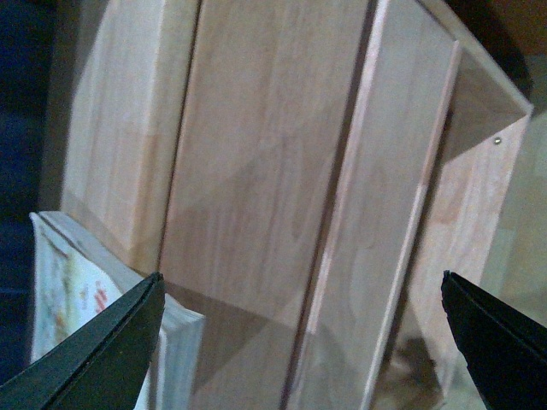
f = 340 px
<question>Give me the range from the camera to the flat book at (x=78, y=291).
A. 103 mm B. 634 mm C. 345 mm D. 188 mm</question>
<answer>D</answer>
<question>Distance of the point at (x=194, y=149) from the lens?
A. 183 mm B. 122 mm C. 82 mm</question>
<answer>A</answer>
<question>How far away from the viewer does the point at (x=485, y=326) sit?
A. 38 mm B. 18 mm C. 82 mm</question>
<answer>C</answer>
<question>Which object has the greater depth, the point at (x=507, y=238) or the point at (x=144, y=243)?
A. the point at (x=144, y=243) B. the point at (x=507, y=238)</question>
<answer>B</answer>
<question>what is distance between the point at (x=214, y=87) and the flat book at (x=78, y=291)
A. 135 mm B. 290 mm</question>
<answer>A</answer>
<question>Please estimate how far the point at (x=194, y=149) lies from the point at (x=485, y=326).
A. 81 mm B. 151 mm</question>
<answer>B</answer>
